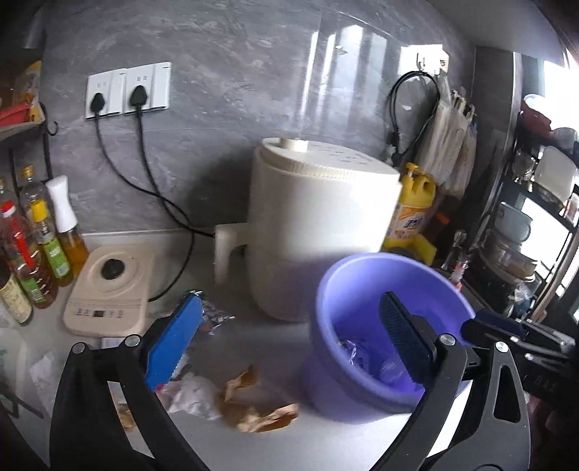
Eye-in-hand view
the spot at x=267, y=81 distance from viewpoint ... 0.337 m.
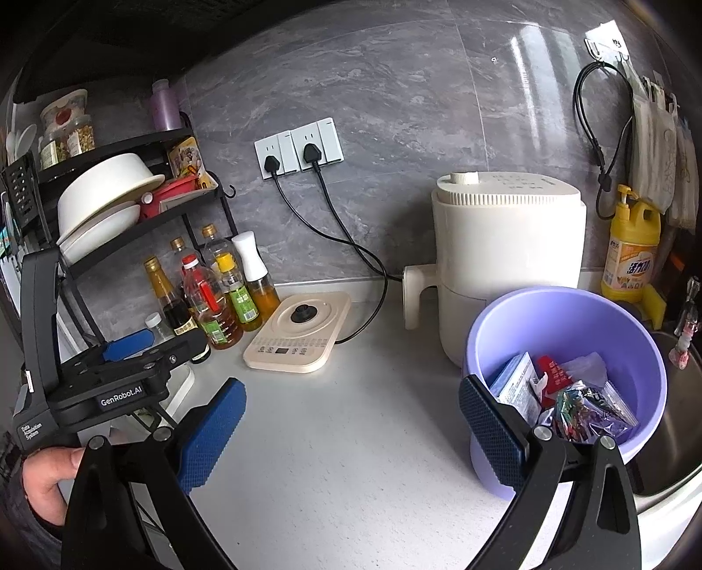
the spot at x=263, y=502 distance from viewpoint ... 0.251 m.
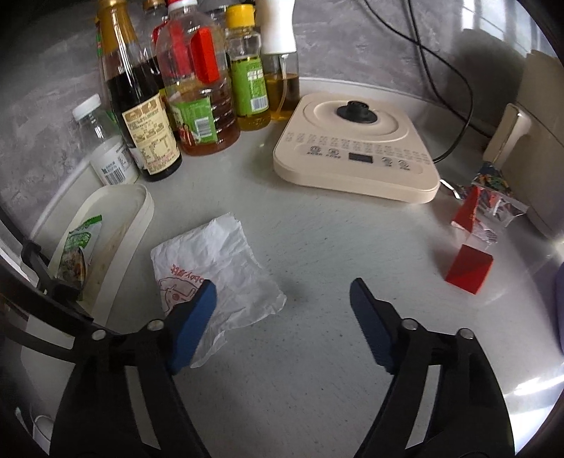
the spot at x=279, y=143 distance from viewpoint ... 0.210 m.
